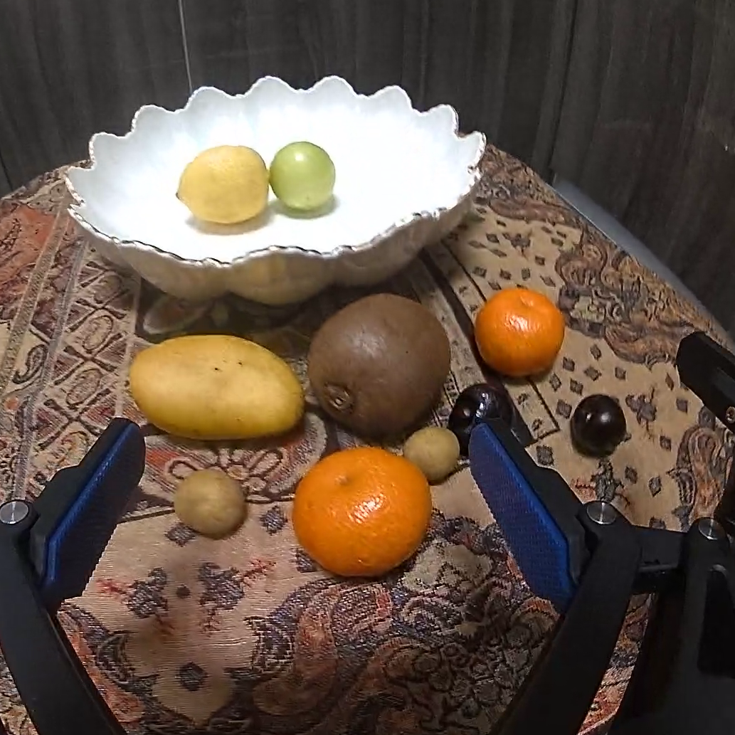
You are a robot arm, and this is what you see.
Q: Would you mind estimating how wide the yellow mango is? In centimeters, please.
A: About 4 cm.
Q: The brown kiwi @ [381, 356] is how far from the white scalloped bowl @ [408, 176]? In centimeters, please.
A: Best guess: 20 cm.
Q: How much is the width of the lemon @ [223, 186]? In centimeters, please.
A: Somewhere near 6 cm.
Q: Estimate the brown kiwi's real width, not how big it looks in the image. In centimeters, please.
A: Somewhere near 5 cm.
